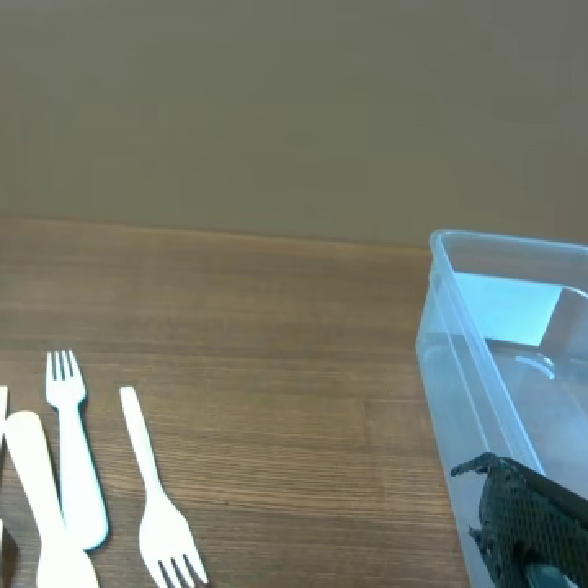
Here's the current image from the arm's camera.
[request] If the fork at x=167, y=539 swapped spots with whatever lies at the centre of the frame, would the centre item head right or left?
[reply] Left.
[request] Is the container at x=580, y=384 closer to the image's left edge than to its right edge?
[reply] No.
